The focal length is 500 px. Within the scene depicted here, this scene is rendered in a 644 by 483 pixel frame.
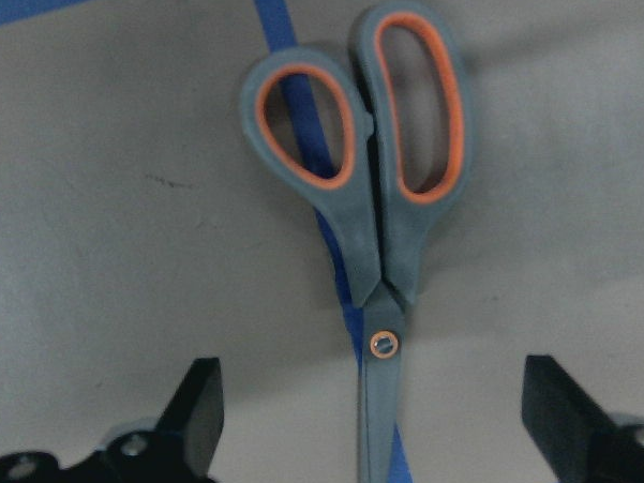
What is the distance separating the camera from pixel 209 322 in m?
0.189

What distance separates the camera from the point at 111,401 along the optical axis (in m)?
0.192

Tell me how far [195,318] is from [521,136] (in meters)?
0.138

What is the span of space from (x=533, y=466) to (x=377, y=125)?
0.506 ft

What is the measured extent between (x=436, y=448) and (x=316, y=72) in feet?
0.502

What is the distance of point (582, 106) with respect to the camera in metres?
0.181

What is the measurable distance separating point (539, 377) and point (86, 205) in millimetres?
156

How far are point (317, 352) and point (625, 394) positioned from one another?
5.05 inches

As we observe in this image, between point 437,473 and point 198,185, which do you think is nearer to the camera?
point 198,185

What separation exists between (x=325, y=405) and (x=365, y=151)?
0.099 metres

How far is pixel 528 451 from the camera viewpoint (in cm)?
20.4

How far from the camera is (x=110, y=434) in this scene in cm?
19.4

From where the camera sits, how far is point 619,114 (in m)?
0.182

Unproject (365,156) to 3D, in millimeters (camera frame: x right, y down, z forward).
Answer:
(15, -29, 174)

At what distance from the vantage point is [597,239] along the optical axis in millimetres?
190

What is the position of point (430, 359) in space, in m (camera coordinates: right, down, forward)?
(0.043, 0.046, 0.196)

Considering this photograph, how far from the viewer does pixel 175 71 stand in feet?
0.569

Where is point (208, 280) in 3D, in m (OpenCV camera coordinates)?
(-0.042, 0.014, 0.186)

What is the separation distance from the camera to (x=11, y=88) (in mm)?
172

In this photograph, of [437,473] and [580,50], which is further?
[437,473]

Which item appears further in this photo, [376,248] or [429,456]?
[429,456]
